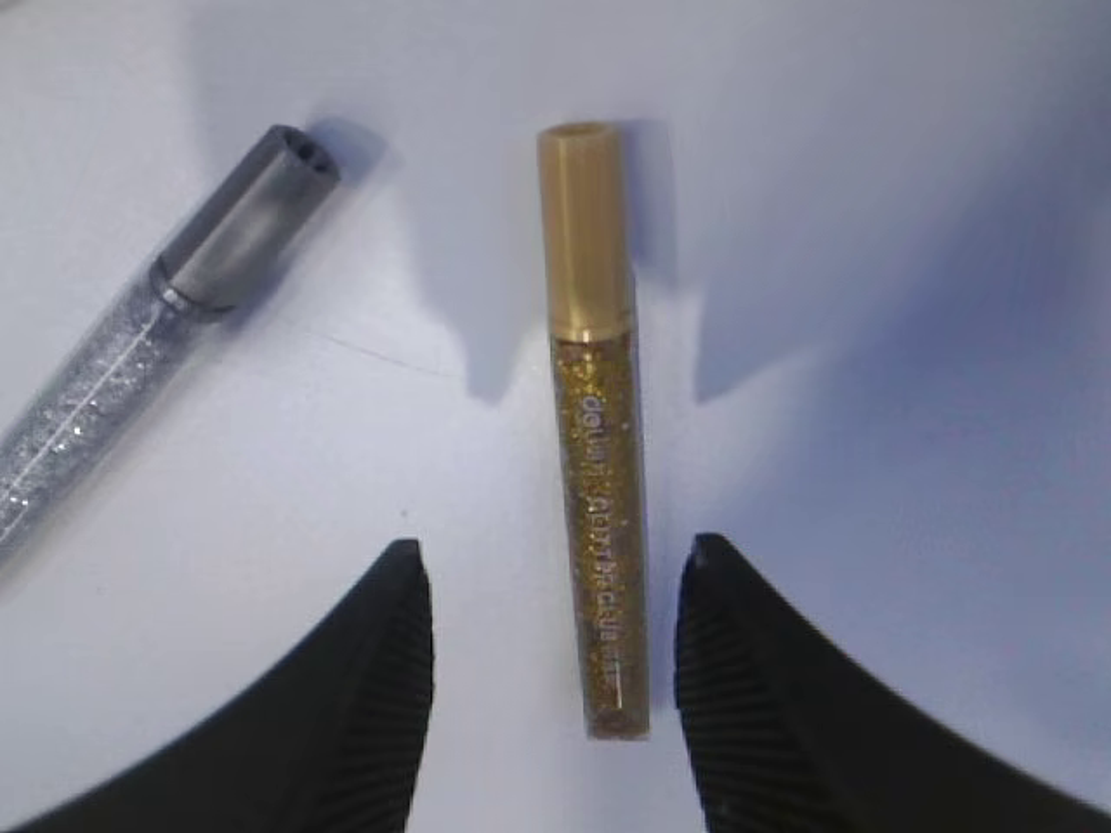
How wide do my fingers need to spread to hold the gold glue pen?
1.5 centimeters
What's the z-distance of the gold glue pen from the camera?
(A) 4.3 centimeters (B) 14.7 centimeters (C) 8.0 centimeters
B
